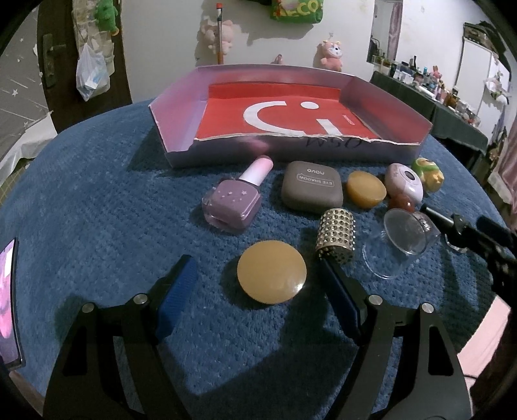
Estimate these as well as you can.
### Which border of the frame, right or left, lies nearest the red-floored cardboard tray @ 174,129?
Left

### To centre the red-floored cardboard tray @ 174,129 by extending the frame, which side should I extend, left or right?
Left

